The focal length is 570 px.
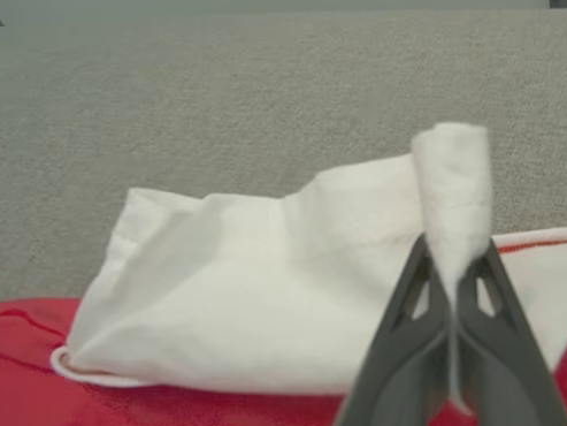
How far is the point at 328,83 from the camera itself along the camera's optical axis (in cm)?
28.1

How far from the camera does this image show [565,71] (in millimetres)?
227

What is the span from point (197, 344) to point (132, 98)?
9.03 inches

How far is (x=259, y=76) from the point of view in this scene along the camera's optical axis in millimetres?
310

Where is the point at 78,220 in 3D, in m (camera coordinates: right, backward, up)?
(-0.086, -0.274, -0.003)

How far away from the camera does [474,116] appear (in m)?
0.225

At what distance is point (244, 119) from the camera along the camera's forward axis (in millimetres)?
283

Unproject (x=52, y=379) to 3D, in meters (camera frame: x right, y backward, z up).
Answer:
(-0.071, -0.202, -0.052)

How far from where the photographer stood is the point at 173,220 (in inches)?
5.91

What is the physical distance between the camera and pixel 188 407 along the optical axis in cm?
17.8

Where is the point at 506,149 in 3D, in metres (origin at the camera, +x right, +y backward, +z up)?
(0.084, -0.204, 0.024)

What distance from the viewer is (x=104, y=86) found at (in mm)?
363

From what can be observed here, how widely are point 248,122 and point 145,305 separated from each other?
0.144 meters

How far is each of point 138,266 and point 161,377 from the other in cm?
2.8

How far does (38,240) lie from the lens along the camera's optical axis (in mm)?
276
